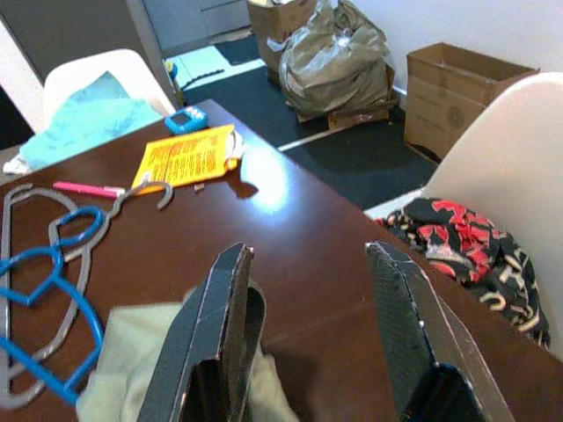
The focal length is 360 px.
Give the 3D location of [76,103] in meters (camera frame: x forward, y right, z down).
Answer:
(0.846, -0.491, -0.255)

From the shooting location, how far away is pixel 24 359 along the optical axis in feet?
0.949

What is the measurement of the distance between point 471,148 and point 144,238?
0.451 meters

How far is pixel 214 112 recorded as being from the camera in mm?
598

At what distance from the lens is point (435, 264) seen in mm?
487

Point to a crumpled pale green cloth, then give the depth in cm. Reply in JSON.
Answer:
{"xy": [132, 352], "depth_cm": 20.5}

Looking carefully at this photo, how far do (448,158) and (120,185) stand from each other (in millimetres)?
484

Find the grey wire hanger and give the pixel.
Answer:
(53, 230)

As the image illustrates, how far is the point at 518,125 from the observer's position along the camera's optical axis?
0.435 meters

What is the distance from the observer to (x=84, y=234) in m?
0.400

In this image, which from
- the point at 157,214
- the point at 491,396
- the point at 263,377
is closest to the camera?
the point at 491,396

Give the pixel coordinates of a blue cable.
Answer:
(34, 299)

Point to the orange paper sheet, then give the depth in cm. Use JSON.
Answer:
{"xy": [186, 156], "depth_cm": 48.9}

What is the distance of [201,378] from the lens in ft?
0.222

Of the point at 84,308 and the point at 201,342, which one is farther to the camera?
the point at 84,308

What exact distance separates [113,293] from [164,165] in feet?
0.678

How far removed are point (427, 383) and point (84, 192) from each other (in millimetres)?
504

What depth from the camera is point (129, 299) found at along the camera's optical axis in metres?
0.326

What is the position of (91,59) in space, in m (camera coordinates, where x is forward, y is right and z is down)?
(0.888, -0.479, -0.377)

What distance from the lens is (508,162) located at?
1.469ft

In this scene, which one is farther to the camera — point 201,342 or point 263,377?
point 263,377
